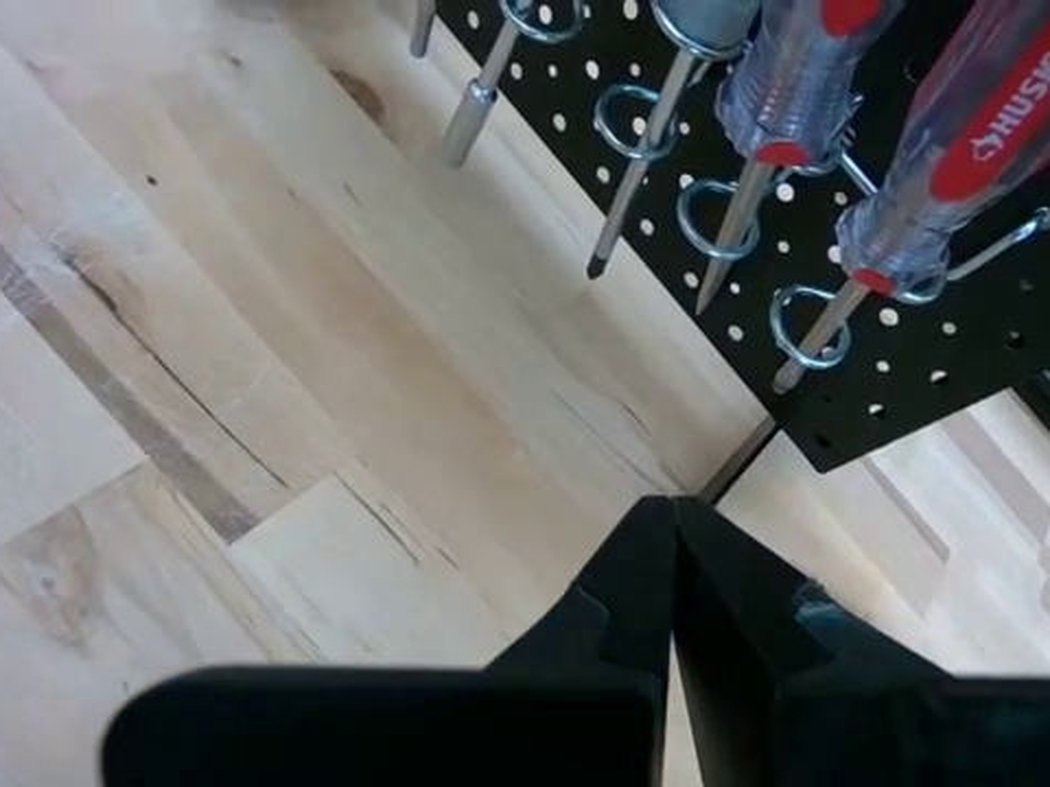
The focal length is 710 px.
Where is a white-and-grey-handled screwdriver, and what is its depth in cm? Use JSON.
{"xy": [786, 90], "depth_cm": 14.5}
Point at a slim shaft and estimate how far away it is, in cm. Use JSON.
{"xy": [683, 62], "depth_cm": 17.3}
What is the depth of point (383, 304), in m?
0.234
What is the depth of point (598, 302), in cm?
28.1
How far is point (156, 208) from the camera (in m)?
0.210
